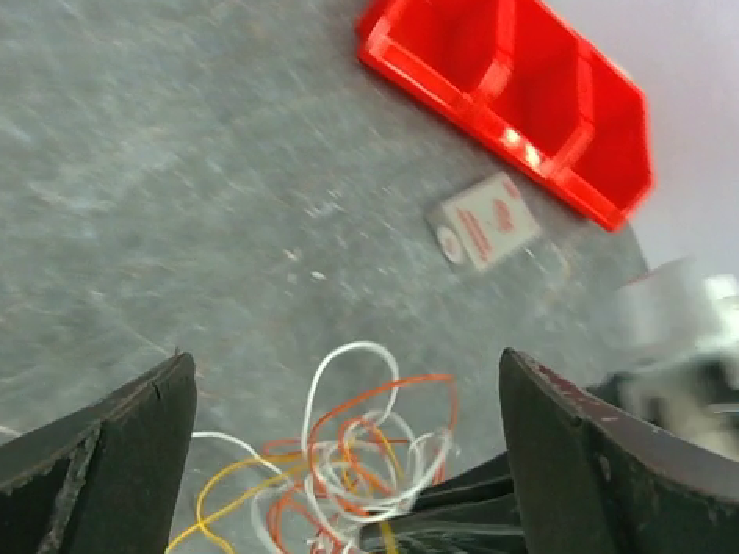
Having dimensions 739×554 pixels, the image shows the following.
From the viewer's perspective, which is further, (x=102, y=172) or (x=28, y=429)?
(x=102, y=172)

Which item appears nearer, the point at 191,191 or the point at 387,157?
the point at 191,191

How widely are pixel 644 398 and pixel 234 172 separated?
321 mm

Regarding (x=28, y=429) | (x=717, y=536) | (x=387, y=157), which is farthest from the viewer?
(x=387, y=157)

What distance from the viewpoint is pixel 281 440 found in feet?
1.316

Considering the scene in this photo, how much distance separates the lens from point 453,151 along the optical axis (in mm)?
610

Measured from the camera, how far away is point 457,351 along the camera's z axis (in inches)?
20.73

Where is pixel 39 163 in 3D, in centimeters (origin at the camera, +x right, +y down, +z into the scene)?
(-19.8, -6.8, 36.3)

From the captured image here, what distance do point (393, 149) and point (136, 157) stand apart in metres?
0.238

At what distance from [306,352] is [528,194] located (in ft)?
1.139

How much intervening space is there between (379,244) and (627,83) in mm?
414

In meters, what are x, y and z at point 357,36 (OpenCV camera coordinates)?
(-0.011, -0.225, 0.577)

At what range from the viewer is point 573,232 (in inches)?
27.52

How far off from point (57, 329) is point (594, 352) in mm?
517

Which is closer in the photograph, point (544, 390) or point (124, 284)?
point (544, 390)

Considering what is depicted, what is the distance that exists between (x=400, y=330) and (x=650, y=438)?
0.402m

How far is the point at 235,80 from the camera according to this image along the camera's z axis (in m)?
0.473

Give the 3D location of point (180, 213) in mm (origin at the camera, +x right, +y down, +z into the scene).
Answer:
(-127, -42, 409)

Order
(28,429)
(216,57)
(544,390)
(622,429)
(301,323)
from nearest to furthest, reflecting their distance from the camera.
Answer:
(622,429)
(544,390)
(28,429)
(301,323)
(216,57)

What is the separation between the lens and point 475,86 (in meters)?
0.571

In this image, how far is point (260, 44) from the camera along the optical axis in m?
0.501

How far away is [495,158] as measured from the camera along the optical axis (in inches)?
25.57

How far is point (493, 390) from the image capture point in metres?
0.538
